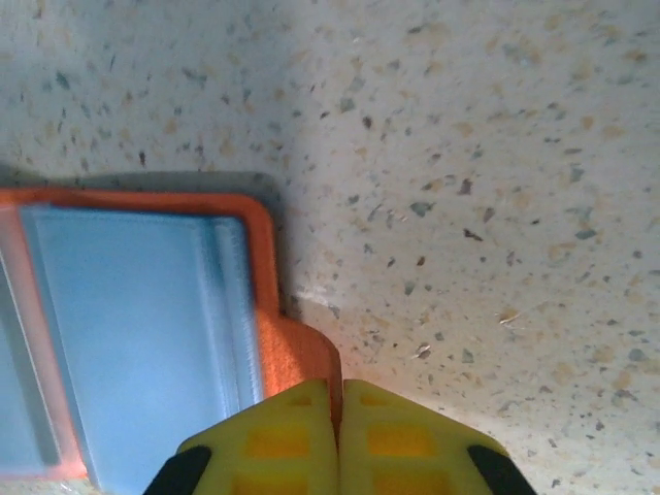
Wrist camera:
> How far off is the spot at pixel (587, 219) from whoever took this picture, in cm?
7.7 cm
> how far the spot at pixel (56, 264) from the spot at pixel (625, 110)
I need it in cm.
13.7 cm
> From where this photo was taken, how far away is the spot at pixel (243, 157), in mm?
95 mm
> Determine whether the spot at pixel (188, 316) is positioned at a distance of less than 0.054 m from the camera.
no
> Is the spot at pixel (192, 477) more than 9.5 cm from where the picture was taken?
no
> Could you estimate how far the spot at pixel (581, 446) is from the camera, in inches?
3.5 in
